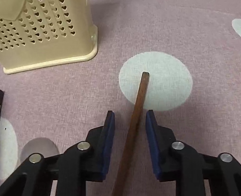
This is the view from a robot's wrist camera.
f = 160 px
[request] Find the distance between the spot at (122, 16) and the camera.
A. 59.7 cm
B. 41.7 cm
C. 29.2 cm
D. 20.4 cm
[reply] D
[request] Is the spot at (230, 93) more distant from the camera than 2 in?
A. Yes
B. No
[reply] A
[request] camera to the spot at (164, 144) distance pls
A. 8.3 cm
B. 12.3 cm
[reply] A
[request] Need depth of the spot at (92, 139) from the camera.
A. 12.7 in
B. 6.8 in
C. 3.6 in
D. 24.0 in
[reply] C
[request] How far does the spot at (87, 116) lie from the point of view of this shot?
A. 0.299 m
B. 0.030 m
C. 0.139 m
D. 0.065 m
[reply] C
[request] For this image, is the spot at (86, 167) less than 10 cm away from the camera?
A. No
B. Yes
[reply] B
